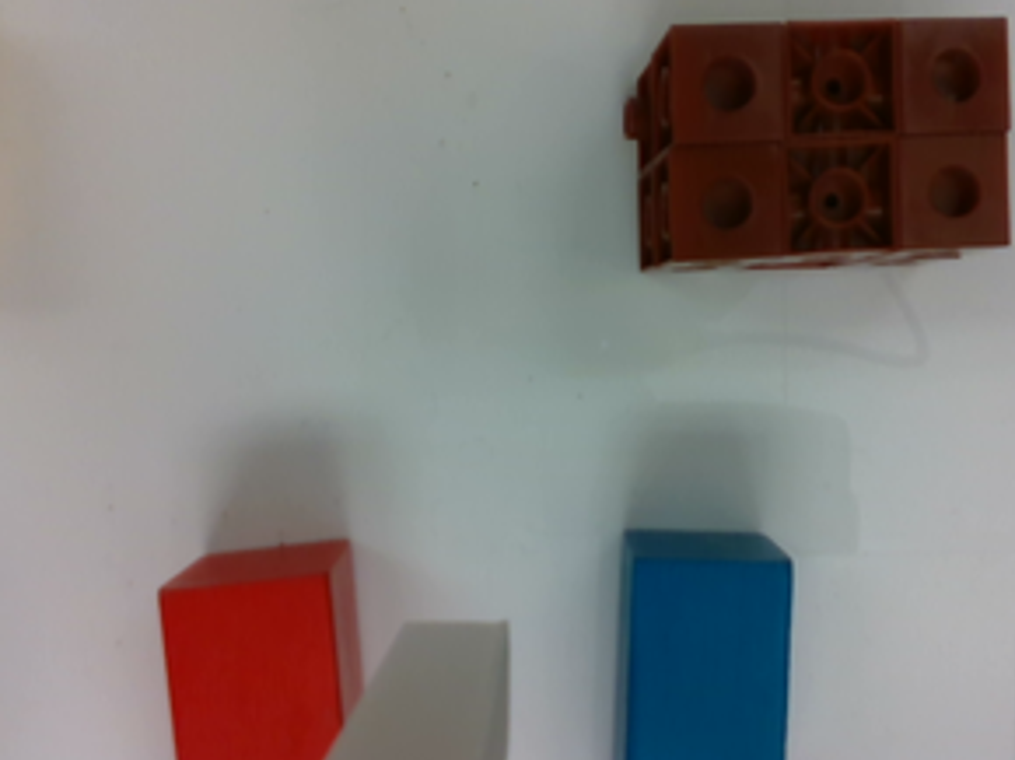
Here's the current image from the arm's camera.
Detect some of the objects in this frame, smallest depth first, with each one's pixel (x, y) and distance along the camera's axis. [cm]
red rectangular block: [803, 145], 17.5 cm
brown plastic block: [705, 82], 17.6 cm
brown plastic block: [701, 204], 17.7 cm
brown plastic block: [841, 75], 17.9 cm
brown plastic block: [841, 194], 18.1 cm
brown plastic block: [953, 75], 18.1 cm
brown plastic block: [953, 190], 18.1 cm

